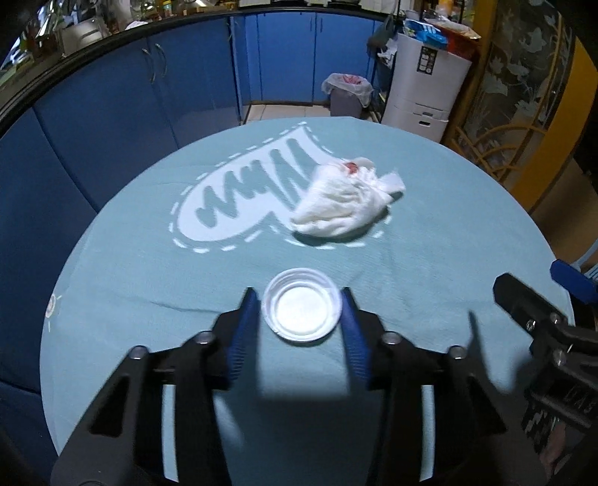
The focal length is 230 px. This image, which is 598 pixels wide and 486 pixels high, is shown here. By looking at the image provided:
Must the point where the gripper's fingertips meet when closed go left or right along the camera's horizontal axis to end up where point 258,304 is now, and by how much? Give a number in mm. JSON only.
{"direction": "left", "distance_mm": 22}

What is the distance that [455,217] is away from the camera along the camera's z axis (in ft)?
0.547

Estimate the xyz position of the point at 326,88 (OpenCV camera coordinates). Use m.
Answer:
(0.179, -0.983, 1.257)

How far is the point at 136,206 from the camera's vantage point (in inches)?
6.53

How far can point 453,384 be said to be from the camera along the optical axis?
49 mm

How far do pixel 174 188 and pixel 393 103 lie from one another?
115.4 centimetres

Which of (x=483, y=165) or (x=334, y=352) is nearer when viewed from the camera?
(x=334, y=352)

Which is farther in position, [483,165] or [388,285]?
[483,165]

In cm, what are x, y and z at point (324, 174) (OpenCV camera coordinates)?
(1.7, -4.2, 14.3)

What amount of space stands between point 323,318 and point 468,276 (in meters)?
0.117

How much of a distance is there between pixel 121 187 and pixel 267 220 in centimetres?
45.6

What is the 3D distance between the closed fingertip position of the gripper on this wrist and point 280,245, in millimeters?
38

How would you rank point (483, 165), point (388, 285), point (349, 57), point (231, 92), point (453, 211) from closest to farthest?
point (388, 285) < point (453, 211) < point (483, 165) < point (231, 92) < point (349, 57)

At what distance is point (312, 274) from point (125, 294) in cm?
12.8

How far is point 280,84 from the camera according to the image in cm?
136.5

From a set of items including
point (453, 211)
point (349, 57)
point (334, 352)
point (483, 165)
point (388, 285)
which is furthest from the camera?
point (349, 57)

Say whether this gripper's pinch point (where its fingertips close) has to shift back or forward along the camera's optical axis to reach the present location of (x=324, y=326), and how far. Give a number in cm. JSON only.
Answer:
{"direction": "back", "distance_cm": 1.9}

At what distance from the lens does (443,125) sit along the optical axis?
36.63 inches

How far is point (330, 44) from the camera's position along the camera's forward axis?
3.535ft

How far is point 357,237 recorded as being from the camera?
15.2 centimetres

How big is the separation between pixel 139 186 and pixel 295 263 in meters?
0.169

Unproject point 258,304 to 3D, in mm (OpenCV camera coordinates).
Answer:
(-23, 36, 124)

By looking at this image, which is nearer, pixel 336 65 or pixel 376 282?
pixel 376 282

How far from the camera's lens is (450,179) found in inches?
7.69

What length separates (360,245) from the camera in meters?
0.149

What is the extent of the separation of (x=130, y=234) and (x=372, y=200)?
0.184 metres

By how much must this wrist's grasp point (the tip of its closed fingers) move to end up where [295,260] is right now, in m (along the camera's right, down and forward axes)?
(-0.002, -0.022, 0.012)
